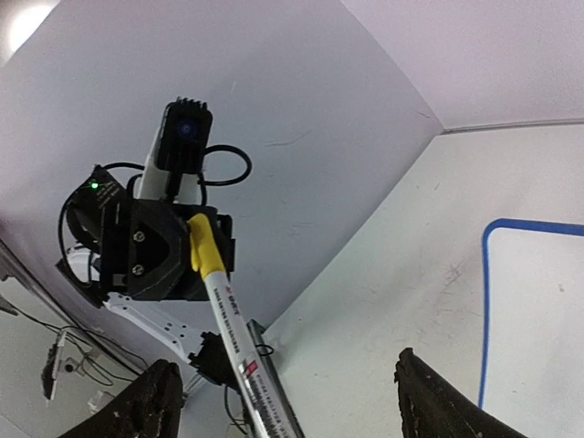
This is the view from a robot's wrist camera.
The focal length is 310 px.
Input: Based on the wrist camera, what up or down move of the end effector aligns it with the whiteboard located at <532, 385>?
Output: Down 0.105 m.
Input: Along the line the hand is pointing, how far ahead of the fingertips does the whiteboard located at <532, 385> lie?
Output: 0.032 m.
Input: Test item: indicate whether the whiteboard located at <532, 385> is located left or right of the gripper.
Output: Right.
